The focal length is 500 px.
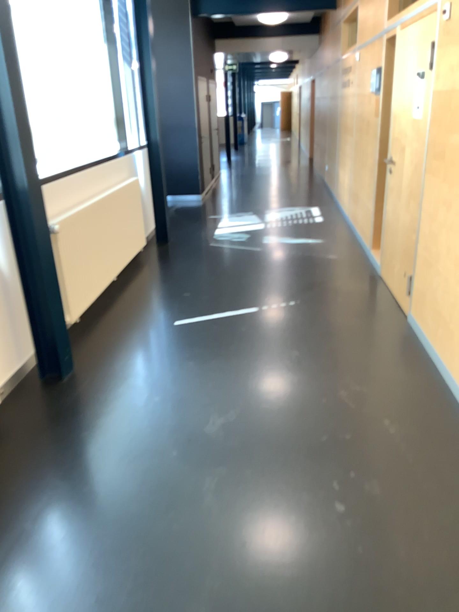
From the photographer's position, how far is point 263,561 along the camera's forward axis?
5.94ft

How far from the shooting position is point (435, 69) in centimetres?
303

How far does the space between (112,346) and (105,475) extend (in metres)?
1.35

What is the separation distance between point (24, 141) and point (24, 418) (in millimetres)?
1509

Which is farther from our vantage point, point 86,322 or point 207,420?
point 86,322

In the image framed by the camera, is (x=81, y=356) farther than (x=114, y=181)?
No

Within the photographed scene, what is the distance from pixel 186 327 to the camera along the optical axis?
12.4 feet

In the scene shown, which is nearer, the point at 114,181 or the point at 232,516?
the point at 232,516

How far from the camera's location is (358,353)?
3.28m

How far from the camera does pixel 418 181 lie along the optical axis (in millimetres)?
3379

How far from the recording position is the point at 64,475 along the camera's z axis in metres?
2.28

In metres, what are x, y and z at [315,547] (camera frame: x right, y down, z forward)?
(0.32, 0.91, 1.86)

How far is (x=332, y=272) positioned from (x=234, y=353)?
181 cm

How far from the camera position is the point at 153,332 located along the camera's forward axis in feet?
12.2

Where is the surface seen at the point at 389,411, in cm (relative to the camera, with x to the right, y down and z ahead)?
(85, 59, 266)

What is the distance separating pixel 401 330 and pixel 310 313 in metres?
0.69

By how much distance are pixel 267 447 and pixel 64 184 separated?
261cm

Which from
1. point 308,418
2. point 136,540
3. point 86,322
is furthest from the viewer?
point 86,322

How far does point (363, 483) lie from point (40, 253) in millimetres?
2076

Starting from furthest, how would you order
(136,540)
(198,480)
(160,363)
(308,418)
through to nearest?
(160,363) → (308,418) → (198,480) → (136,540)

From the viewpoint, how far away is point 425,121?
3.20 m

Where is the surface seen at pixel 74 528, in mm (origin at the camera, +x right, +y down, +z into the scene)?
(-610, 906, 1991)

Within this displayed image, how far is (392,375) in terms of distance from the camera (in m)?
3.01
